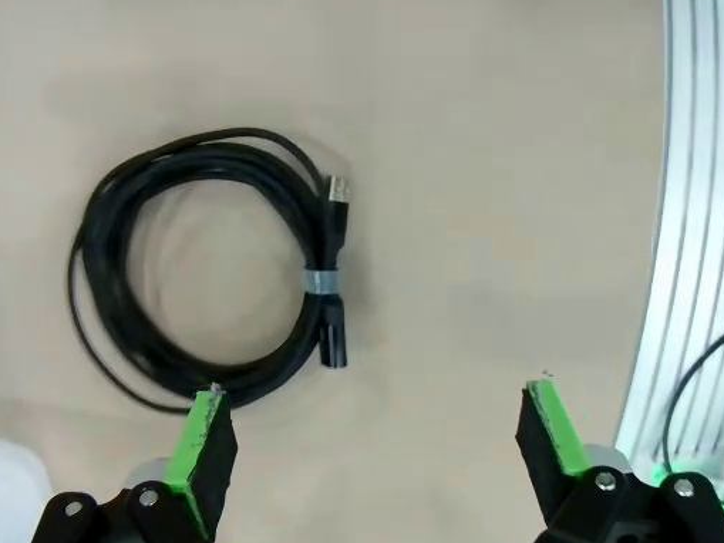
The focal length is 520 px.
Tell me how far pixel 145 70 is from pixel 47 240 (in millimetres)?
108

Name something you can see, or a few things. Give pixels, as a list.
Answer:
- cable (312,287)

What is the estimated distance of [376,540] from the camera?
0.288 metres

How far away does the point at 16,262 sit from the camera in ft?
0.823

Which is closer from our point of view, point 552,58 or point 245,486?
point 552,58

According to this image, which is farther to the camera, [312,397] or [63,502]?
[312,397]

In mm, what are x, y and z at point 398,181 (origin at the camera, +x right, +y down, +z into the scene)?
(18, -45, 253)

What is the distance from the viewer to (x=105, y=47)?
0.771 ft

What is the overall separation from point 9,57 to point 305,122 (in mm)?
185

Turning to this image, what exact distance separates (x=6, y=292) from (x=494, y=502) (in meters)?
0.319

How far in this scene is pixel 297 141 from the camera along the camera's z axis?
248mm

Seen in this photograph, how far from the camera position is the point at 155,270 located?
0.255 meters

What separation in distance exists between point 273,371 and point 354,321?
4.9cm

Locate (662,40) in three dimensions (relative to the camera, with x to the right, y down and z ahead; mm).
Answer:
(174, -135, 244)

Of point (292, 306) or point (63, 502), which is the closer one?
point (63, 502)

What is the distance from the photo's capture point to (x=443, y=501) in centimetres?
28.5

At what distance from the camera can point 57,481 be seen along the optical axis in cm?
27.4

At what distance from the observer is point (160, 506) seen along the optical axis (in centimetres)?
9.1
